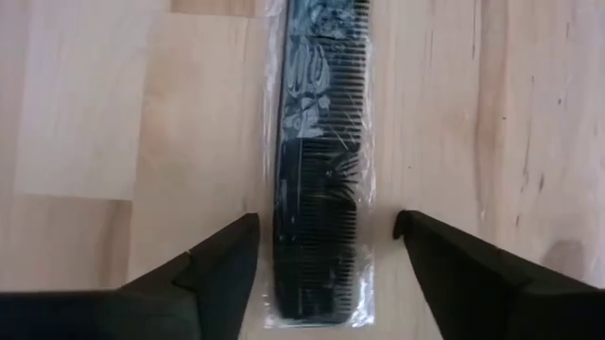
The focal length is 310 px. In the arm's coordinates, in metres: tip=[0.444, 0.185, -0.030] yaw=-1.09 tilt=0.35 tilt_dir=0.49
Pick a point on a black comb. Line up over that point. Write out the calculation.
Black comb: at (326, 34)
Going straight down, the gripper lands at: (338, 223)
Error right in the picture ~ -0.005 m
Error up in the picture ~ 0.061 m
Picture right, in the arm's axes = (cos(yaw), sin(yaw)) = (cos(-1.09), sin(-1.09)) = (0.462, -0.887)
Picture up, in the arm's axes = (-sin(yaw), cos(yaw)) = (0.887, 0.462)
Move = error right * picture right + error up * picture up = -0.005 * (0.462, -0.887) + 0.061 * (0.887, 0.462) = (0.052, 0.033) m
New position = tip + move = (0.444, 0.185) + (0.052, 0.033) = (0.496, 0.218) m
Length of the move = sqrt(0.052**2 + 0.033**2) = 0.062 m
Lined up to begin with (within 0.02 m)? 0.062 >= 0.02, so no
